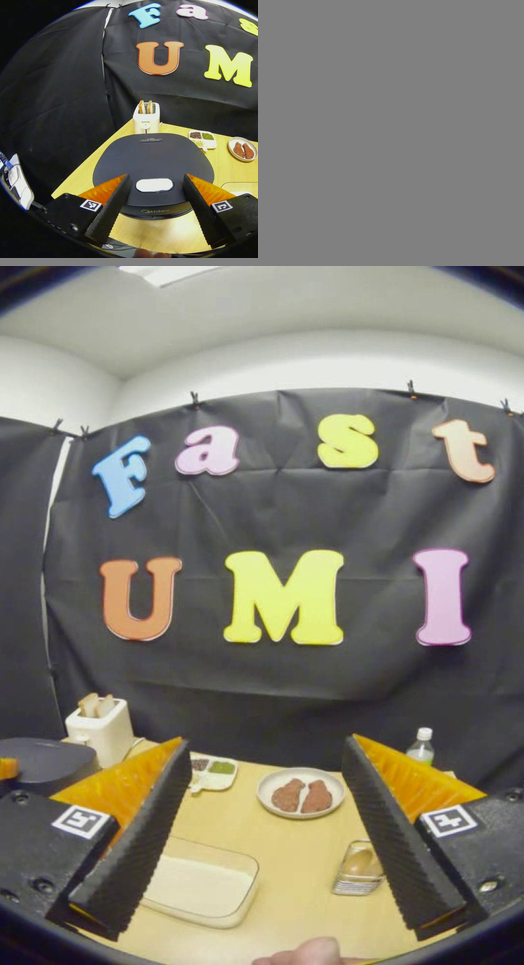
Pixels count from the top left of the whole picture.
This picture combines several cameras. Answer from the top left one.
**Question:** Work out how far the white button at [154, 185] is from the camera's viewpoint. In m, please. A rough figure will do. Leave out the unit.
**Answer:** 0.13

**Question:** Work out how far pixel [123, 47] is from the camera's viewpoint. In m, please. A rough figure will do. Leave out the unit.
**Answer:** 0.63

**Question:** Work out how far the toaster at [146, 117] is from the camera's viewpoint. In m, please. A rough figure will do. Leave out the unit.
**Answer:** 0.45

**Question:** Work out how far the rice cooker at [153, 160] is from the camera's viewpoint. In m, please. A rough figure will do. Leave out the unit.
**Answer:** 0.17

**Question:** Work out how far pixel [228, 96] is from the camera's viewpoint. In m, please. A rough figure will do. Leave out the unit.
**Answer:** 0.48

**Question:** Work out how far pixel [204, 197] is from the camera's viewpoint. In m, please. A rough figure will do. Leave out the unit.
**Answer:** 0.07

